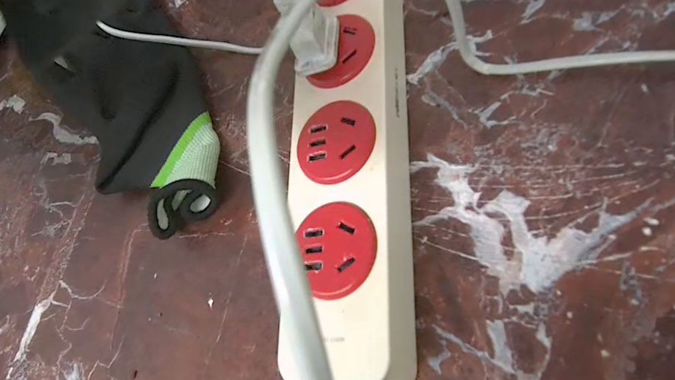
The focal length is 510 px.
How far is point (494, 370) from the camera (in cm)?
18.2
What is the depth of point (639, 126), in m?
0.188
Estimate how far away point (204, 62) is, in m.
0.331
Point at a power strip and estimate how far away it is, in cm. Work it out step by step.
Position in the image: (393, 158)
Edges: (289, 146), (408, 142)
Size in the image = √((408 - 289)² + (146 - 142)²) = 119 px
Actual size ≈ 5.2 cm
Distance = focal length · actual size / size in the image = 510 · 5.2 / 119 = 22.3 cm
